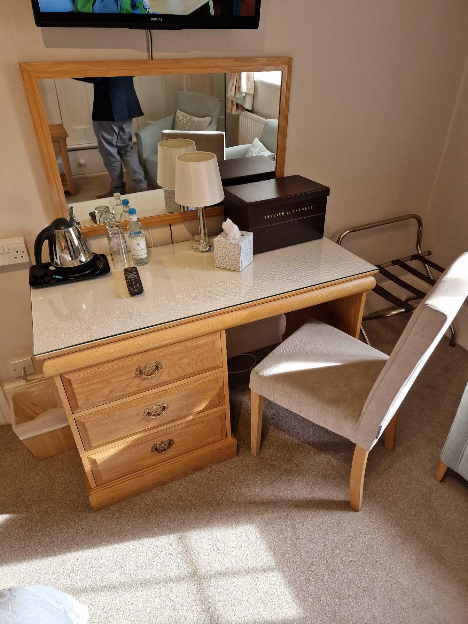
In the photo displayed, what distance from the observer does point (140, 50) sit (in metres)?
1.33

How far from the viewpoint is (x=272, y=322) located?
2186mm

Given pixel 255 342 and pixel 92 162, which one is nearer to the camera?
pixel 92 162

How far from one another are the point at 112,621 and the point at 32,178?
1387 millimetres

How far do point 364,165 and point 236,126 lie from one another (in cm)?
71

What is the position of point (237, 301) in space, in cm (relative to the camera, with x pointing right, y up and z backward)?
(1, 3, -133)

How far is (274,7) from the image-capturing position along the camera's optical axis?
4.67ft

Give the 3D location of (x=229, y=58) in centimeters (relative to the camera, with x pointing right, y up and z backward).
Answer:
(-1, 86, -144)

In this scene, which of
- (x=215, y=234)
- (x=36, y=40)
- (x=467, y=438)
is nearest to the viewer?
(x=36, y=40)

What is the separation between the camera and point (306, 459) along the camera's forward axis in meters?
1.71

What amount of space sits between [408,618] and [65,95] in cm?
186

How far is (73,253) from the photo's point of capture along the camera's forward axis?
4.51 ft

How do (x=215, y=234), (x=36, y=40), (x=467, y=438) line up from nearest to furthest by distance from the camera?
(x=36, y=40) < (x=467, y=438) < (x=215, y=234)

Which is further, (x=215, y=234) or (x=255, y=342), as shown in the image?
(x=255, y=342)

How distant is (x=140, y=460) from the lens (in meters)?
1.52

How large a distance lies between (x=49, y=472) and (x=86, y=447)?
453mm

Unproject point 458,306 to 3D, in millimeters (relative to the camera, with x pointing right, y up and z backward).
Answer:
(569, 14, -1074)

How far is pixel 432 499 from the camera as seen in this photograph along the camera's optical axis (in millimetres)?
1549

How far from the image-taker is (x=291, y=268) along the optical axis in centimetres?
152

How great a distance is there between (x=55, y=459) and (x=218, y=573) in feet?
2.65

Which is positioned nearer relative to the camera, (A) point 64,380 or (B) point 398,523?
(A) point 64,380

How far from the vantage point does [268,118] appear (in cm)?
162

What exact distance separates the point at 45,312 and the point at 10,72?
695mm
